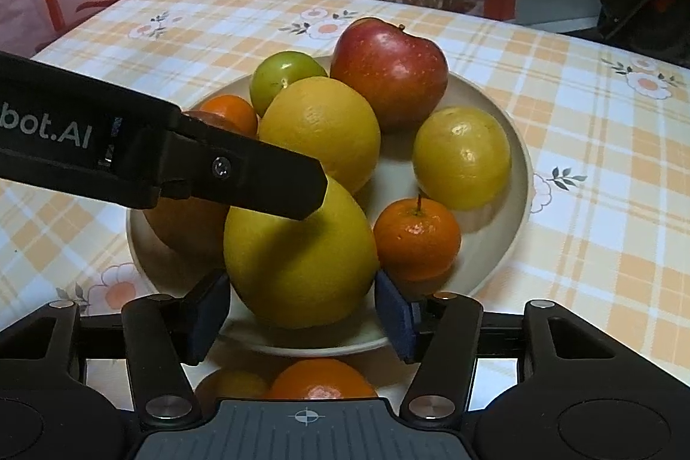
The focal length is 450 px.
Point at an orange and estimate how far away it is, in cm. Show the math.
Position in the image: (416, 232)
Opposite edges: (409, 198), (427, 279)
Size in pixels = √((427 - 409)² + (279 - 198)²) = 83 px
Physical size ≈ 3.3 cm
Depth = focal length · physical size / size in pixels = 450 · 3.3 / 83 = 17.9 cm
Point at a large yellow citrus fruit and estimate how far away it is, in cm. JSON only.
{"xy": [323, 119], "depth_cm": 18.9}
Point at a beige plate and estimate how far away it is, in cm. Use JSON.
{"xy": [492, 230], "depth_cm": 17.8}
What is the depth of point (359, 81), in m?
0.217
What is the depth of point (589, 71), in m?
0.271
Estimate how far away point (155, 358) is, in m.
0.070
